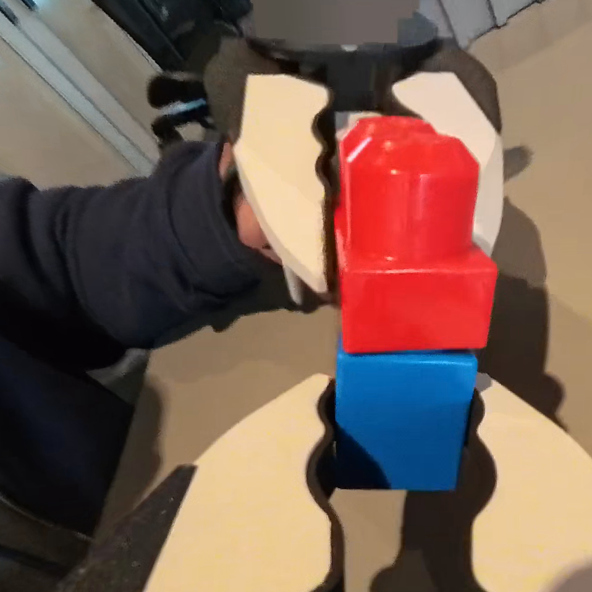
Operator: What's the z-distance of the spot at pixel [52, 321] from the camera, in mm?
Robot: 436 millimeters.
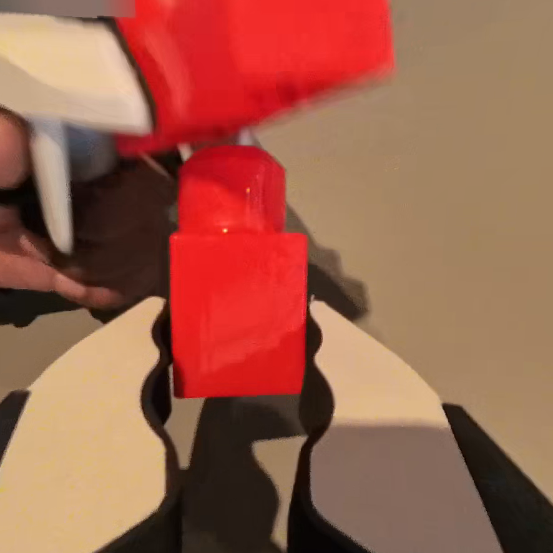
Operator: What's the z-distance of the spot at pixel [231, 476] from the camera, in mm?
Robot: 190 millimeters.
